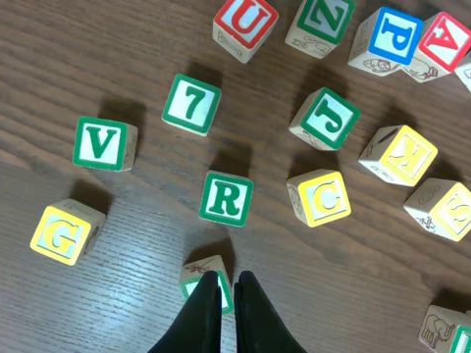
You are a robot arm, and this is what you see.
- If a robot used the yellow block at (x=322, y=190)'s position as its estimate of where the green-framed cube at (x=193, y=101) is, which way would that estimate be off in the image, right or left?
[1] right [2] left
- 1
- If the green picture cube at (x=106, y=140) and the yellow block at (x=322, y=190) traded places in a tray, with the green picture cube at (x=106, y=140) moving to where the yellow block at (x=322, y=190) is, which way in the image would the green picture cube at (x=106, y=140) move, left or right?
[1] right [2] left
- 1
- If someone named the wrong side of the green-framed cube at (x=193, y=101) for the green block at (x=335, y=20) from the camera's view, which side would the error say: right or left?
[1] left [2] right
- 1
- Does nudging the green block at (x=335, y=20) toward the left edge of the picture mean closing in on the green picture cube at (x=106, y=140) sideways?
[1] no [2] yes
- 2
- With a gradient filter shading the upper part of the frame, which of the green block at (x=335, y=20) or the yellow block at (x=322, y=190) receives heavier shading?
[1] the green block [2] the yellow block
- 1
